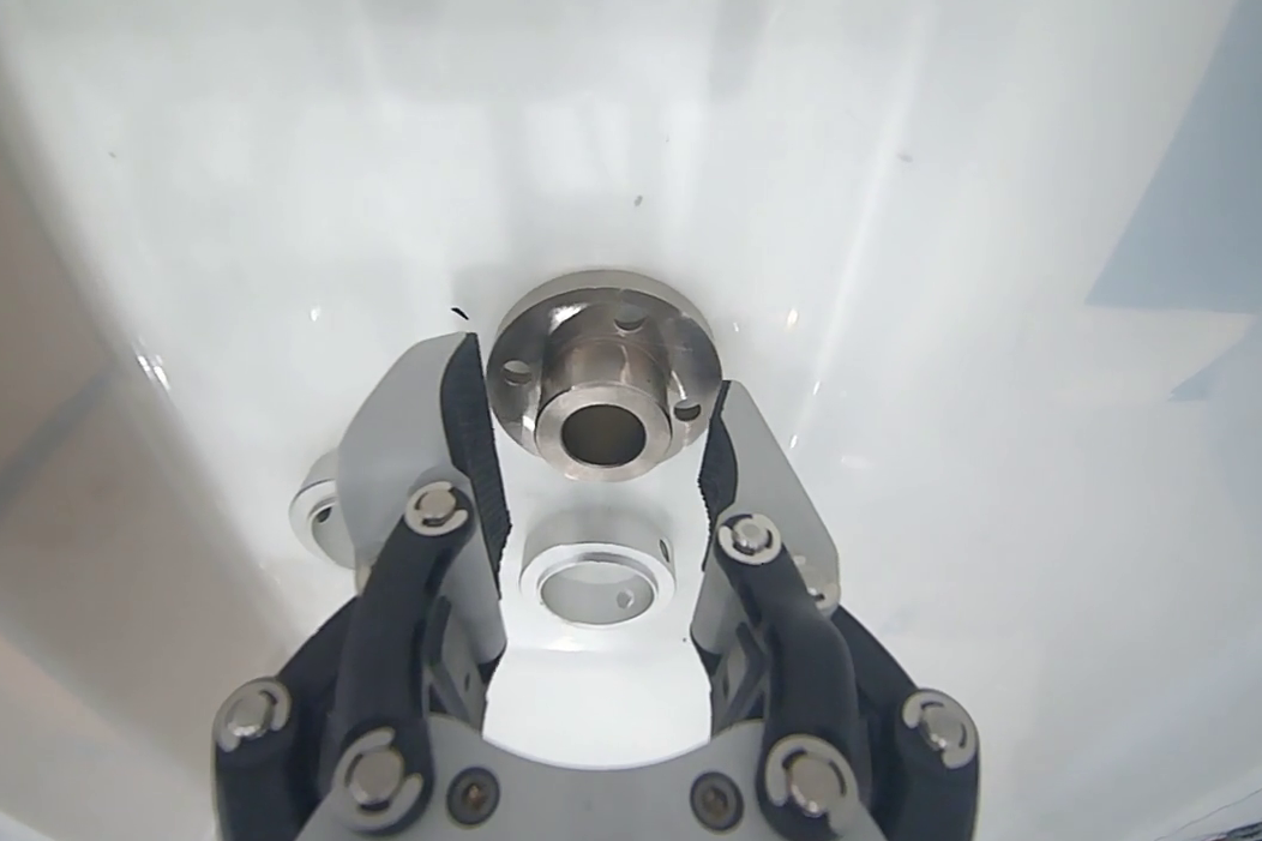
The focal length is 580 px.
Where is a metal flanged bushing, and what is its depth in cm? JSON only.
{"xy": [605, 365], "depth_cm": 12.3}
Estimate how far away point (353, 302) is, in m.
0.136
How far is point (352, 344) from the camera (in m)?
0.144
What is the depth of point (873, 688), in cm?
7.4
